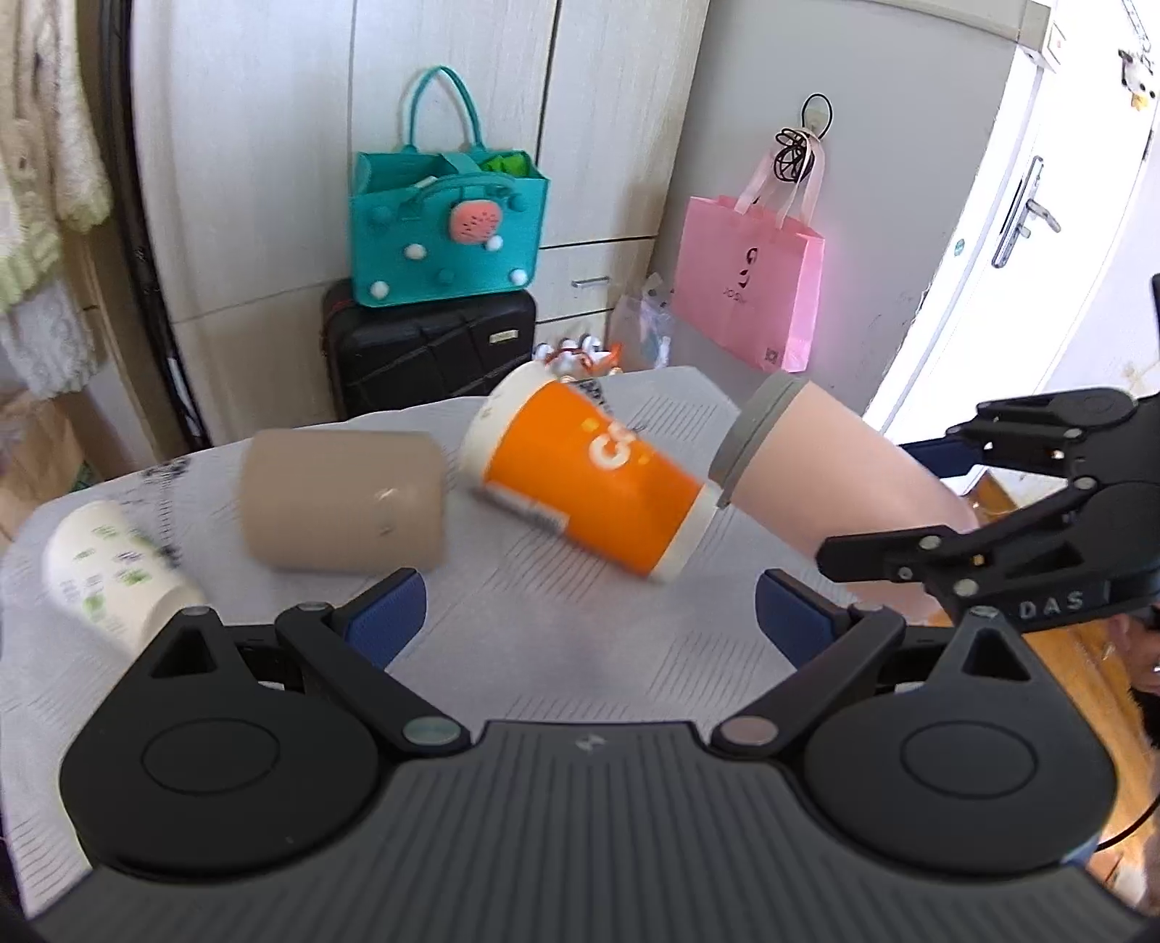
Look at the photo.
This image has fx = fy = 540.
Q: Quick question, how long is the orange cup at (541, 450)?
A: Roughly 137 mm.
Q: Which is the more faraway one, the pink bag at (747, 286) or the teal bag at (436, 224)?
A: The pink bag.
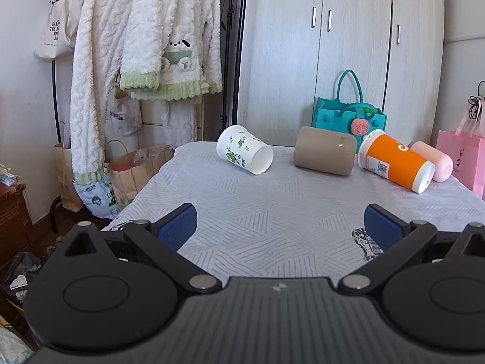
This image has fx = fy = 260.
Q: Which is the more faraway one, the white cup at (238, 145) or the grey patterned cloth at (289, 220)?
A: The white cup.
